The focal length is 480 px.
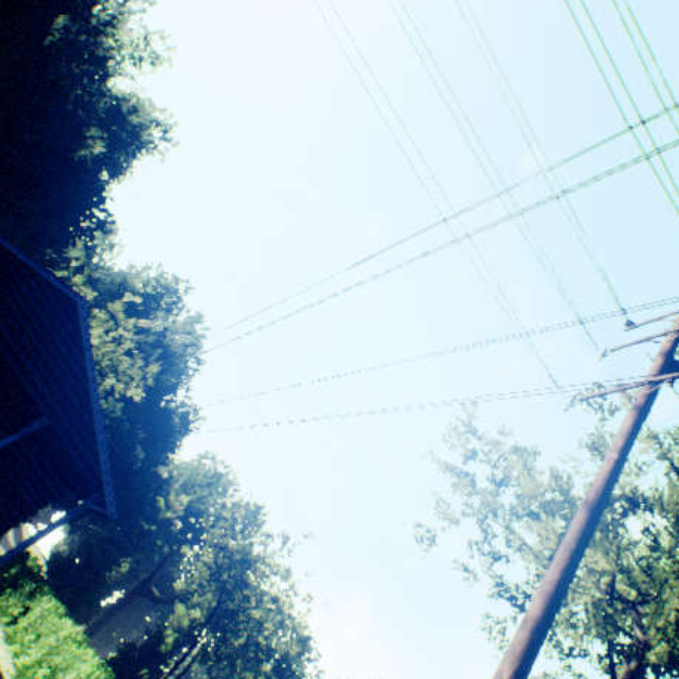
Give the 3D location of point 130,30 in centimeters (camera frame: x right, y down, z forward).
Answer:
(-2512, -3751, 6065)

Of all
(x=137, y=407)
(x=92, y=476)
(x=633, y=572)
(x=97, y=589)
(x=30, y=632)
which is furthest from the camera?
(x=97, y=589)

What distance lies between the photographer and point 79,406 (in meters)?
13.9

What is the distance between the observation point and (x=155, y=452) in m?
70.2

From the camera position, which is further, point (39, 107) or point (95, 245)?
point (95, 245)

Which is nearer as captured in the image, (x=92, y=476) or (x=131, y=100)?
(x=92, y=476)

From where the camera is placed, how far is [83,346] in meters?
13.8

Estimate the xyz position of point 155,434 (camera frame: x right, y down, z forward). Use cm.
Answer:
(-2369, 1253, 6429)

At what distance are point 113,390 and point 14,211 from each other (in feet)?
71.6

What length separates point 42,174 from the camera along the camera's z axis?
44.8m

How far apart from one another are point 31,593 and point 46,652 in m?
8.64

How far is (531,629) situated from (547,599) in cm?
33

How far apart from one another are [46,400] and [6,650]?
58.4ft

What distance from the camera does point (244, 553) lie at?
176ft

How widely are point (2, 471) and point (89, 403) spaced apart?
5.54m

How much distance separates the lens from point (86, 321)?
1385 cm

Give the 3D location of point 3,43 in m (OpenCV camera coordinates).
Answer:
(-23.60, -20.94, 36.17)

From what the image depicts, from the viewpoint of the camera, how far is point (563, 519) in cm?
1625

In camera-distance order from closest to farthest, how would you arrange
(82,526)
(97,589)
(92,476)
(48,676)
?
(92,476) → (48,676) → (97,589) → (82,526)

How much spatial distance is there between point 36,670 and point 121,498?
43333 millimetres

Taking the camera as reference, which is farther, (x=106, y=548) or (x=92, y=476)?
(x=106, y=548)

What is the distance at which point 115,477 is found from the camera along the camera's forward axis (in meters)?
56.2

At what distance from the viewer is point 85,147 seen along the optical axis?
43.6 m
